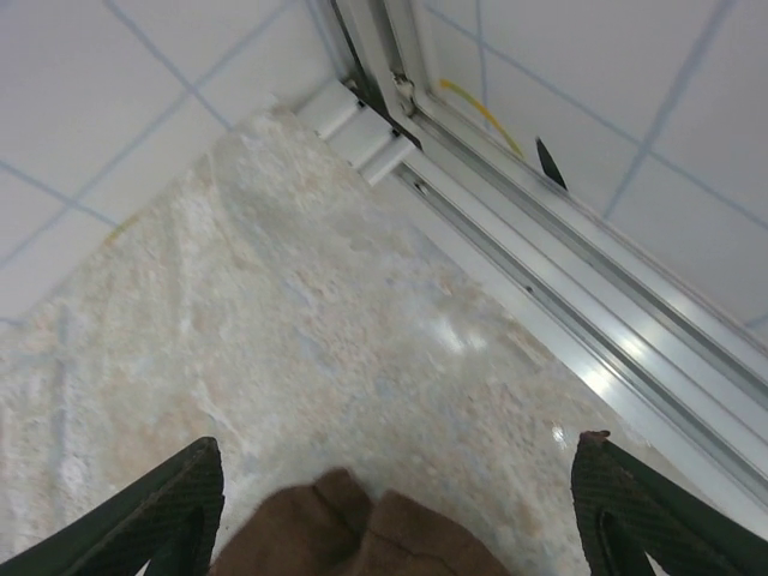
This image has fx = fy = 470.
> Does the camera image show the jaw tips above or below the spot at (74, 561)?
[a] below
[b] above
b
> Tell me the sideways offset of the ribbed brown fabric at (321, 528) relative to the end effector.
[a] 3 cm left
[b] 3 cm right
a
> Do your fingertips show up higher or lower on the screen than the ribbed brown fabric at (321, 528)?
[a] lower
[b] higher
b
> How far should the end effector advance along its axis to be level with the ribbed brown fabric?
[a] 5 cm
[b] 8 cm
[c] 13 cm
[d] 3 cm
a
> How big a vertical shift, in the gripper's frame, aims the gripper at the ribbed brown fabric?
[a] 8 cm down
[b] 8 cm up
a
